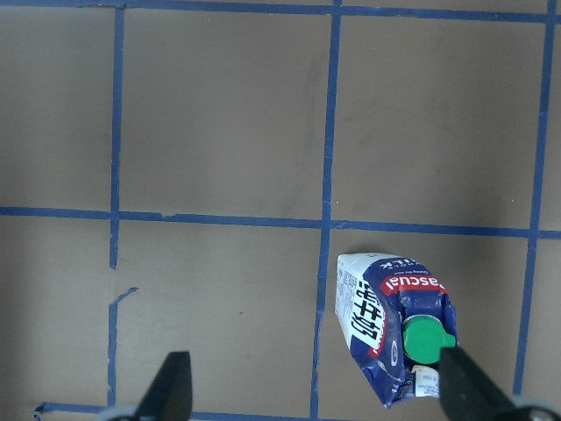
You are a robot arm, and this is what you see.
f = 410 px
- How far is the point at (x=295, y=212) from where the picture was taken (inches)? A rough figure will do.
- 18in
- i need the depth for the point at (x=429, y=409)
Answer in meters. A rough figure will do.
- 0.48m
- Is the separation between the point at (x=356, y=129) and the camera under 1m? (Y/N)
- Y
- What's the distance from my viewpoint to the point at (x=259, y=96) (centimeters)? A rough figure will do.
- 46cm
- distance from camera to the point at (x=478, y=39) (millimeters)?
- 446mm
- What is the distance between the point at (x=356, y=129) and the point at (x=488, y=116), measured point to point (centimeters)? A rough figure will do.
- 15cm
